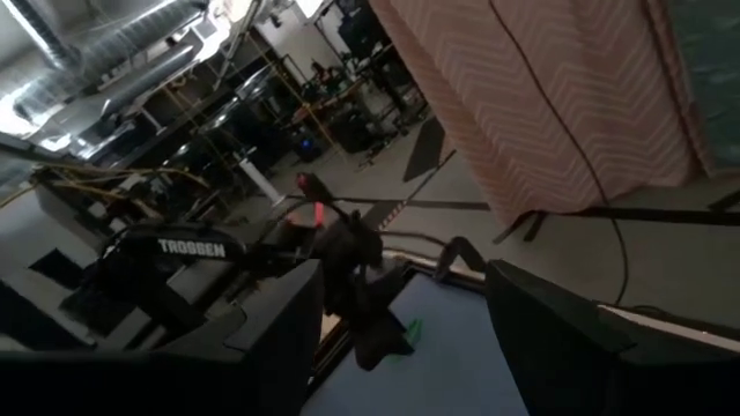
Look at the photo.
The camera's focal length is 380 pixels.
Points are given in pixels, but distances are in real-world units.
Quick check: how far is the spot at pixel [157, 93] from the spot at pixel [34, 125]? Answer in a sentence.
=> The distance from the spot at pixel [157, 93] to the spot at pixel [34, 125] is 4.8 feet.
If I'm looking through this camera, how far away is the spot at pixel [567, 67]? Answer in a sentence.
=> The camera is separated from the spot at pixel [567, 67] by 4.7 feet.
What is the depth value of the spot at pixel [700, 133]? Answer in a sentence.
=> In this image, the depth of the spot at pixel [700, 133] is roughly 4.7 feet.
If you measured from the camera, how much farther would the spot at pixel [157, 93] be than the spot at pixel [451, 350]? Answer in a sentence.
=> The camera's distance to the spot at pixel [157, 93] is greater than its distance to the spot at pixel [451, 350] by 14.2 feet.
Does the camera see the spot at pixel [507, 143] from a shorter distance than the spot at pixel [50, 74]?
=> yep
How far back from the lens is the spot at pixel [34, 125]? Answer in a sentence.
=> The spot at pixel [34, 125] appears at a camera distance of 12.3 feet.
